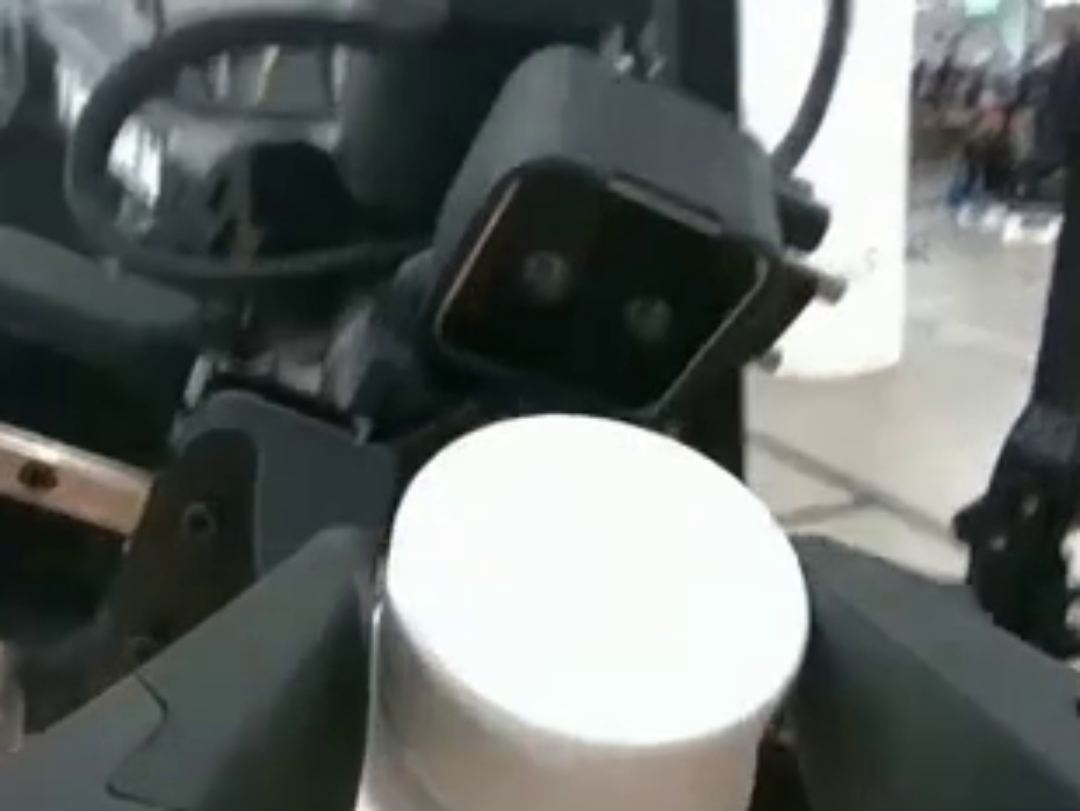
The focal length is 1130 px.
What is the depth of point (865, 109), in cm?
371.8
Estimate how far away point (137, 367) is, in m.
0.18
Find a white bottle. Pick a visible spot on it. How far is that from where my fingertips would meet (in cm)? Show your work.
Where the fingertips would meet: pixel (577, 584), depth ≈ 11.0 cm
White bottle: pixel (590, 621), depth ≈ 8.8 cm
Ahead = object depth - fingertip depth = 8.8 - 11.0 = -2.2 cm
Right of the fingertips ≈ -0.1 cm
Down from the fingertips ≈ -0.1 cm
Total distance = √(ahead² + right² + down²) = √((-2.2)² + (-0.1)² + (-0.1)²) = 2.2 cm
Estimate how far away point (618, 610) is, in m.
0.09
